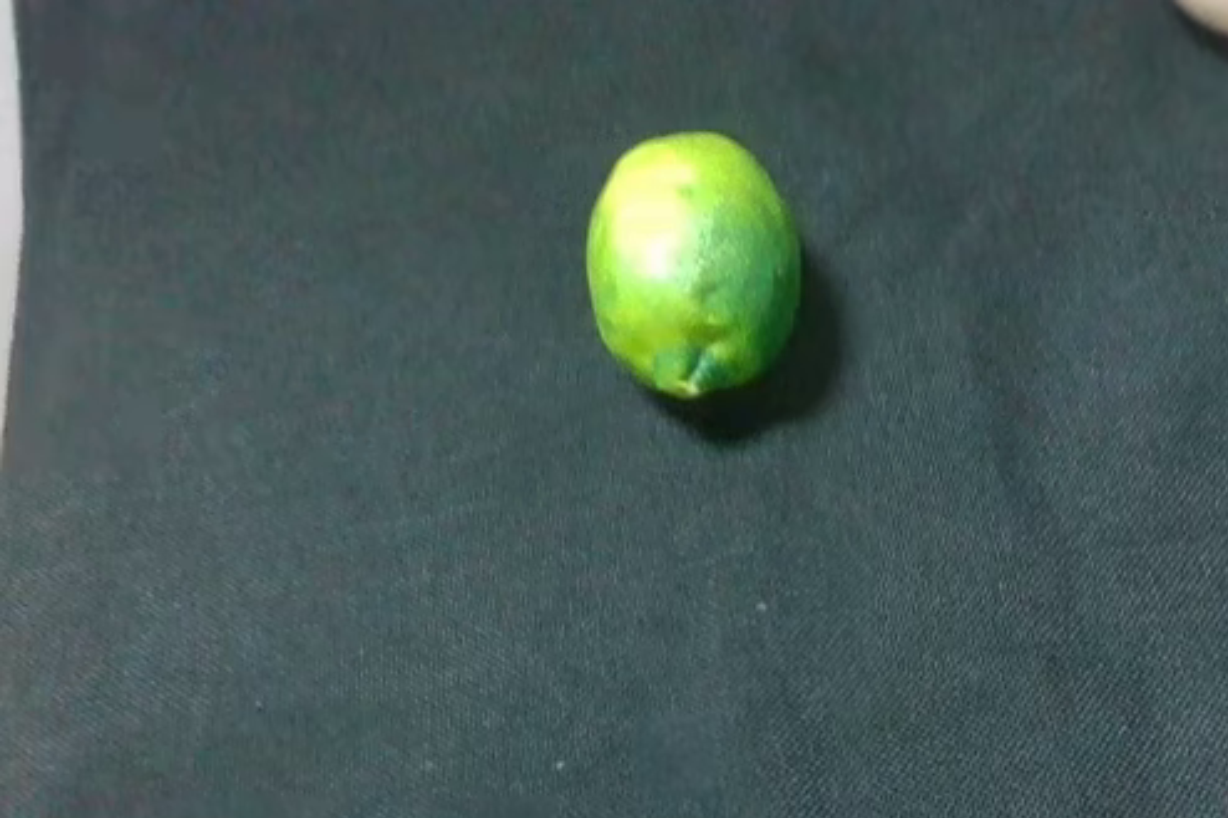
- Confirm or deny: the lime is wider than 20 centimetres. True or false?
- False.
